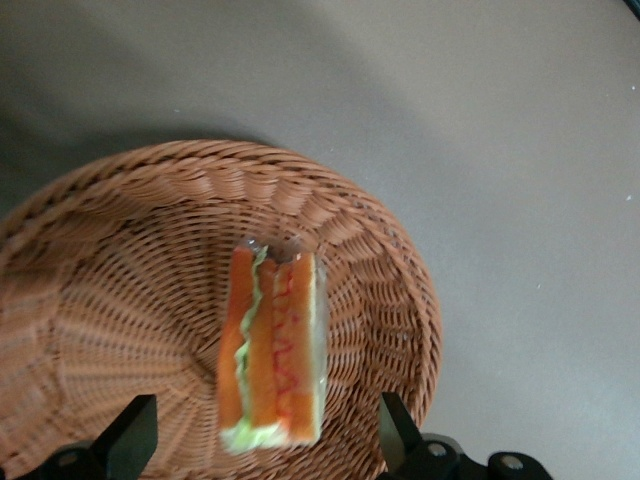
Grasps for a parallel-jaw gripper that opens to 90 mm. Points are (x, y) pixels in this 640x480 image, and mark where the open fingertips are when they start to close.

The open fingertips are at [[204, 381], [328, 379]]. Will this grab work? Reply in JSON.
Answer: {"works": true}

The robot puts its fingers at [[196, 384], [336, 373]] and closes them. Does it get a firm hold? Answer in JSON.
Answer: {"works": true}

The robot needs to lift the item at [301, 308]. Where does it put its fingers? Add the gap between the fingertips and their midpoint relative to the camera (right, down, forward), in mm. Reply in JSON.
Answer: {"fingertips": [[199, 344], [337, 341]], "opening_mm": 85, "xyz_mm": [-32, 61, 240]}

